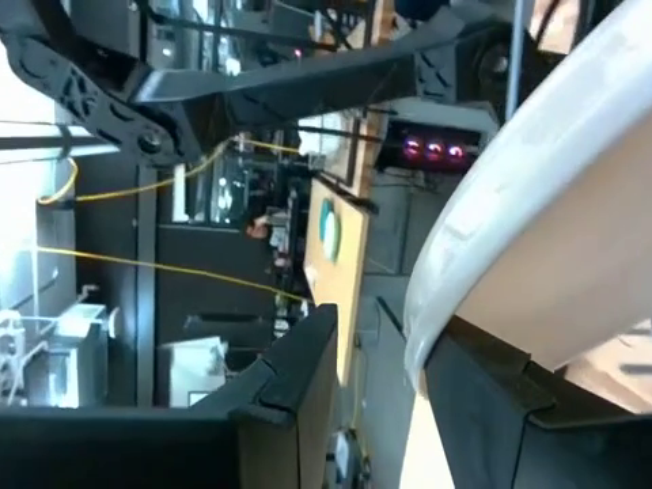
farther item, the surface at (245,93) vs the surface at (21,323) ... surface at (21,323)
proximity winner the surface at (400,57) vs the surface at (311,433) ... surface at (311,433)
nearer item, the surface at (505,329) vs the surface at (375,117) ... surface at (505,329)
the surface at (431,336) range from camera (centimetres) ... 9
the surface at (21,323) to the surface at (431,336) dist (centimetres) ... 407
